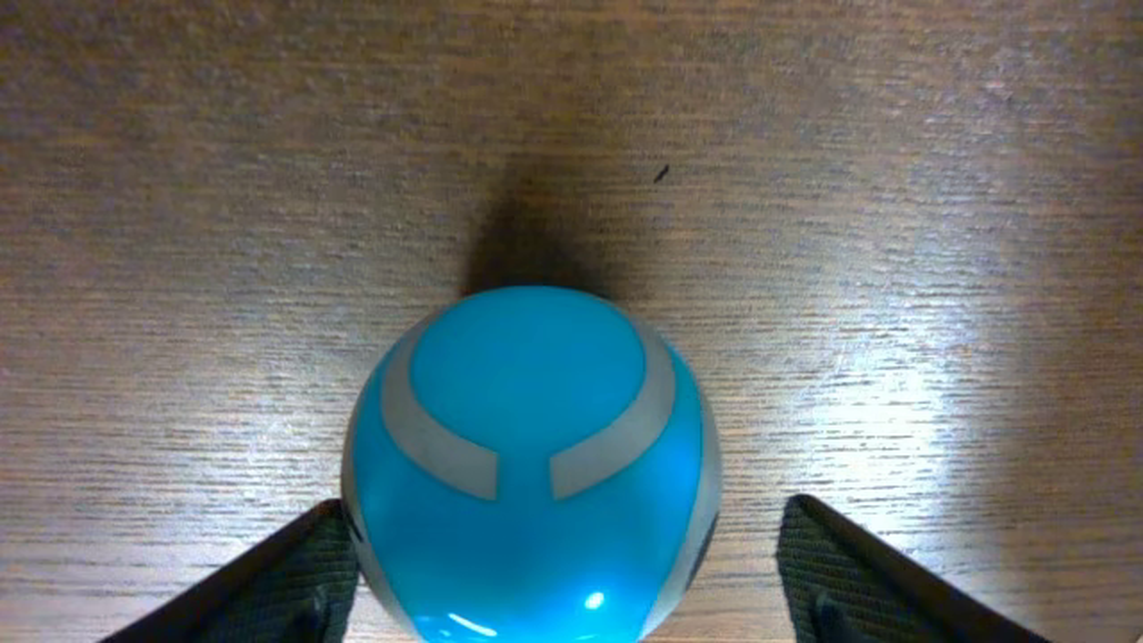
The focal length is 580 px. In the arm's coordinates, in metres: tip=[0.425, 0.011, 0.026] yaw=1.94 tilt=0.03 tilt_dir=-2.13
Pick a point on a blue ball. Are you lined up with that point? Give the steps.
Blue ball: pixel (533, 465)
Spot straight below the gripper: (573, 403)
Gap right in the image ≈ -0.004 m
Gap up in the image ≈ 0.022 m, ignoring height (the point only appears below the landing spot because of the viewpoint)
Image right, in the arm's axes = (cos(yaw), sin(yaw)) = (cos(1.94), sin(1.94)) = (-0.361, 0.933)
Image up, in the arm's axes = (-sin(yaw), cos(yaw)) = (-0.933, -0.361)
Move = gap right × image right + gap up × image up = -0.004 × (-0.361, 0.933) + 0.022 × (-0.933, -0.361) = (-0.019, -0.012) m
Goal = tip + move = (0.425, 0.011) + (-0.019, -0.012) = (0.406, -0.001) m
Length of the move = √((-0.019)² + (-0.012)²) = 0.022 m
Lined up (within 0.02 m)? 0.022 ≥ 0.02, so no
